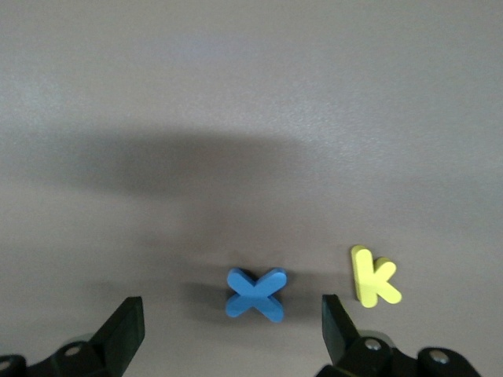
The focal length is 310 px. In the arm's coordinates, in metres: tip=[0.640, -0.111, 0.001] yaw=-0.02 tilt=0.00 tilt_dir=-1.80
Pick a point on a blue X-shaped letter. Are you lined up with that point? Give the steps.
Blue X-shaped letter: pixel (252, 294)
Spot straight below the gripper: (233, 300)
Gap right in the image ≈ 0.011 m
Gap up in the image ≈ 0.005 m
Image right, in the arm's axes = (cos(yaw), sin(yaw)) = (cos(-0.02), sin(-0.02)) = (1.000, -0.020)
Image up, in the arm's axes = (-sin(yaw), cos(yaw)) = (0.020, 1.000)
Move = gap right * image right + gap up * image up = 0.011 * (1.000, -0.020) + 0.005 * (0.020, 1.000) = (0.011, 0.005) m
Target = tip + move = (0.640, -0.111) + (0.011, 0.005) = (0.651, -0.106) m
Distance to move = sqrt(0.011^2 + 0.005^2) = 0.012 m
Lined up (within 0.02 m)? 0.012 < 0.02, so yes
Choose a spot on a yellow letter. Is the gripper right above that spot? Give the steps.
Yellow letter: pixel (372, 276)
Spot straight below the gripper: (233, 300)
Gap right in the image ≈ 0.075 m
Gap up in the image ≈ 0.013 m
Image right, in the arm's axes = (cos(yaw), sin(yaw)) = (cos(-0.02), sin(-0.02)) = (1.000, -0.020)
Image up, in the arm's axes = (-sin(yaw), cos(yaw)) = (0.020, 1.000)
Move = gap right * image right + gap up * image up = 0.075 * (1.000, -0.020) + 0.013 * (0.020, 1.000) = (0.075, 0.011) m
Target = tip + move = (0.640, -0.111) + (0.075, 0.011) = (0.715, -0.100) m
Distance to move = sqrt(0.075^2 + 0.011^2) = 0.076 m
Lined up (within 0.02 m)? 0.076 >= 0.02, so no
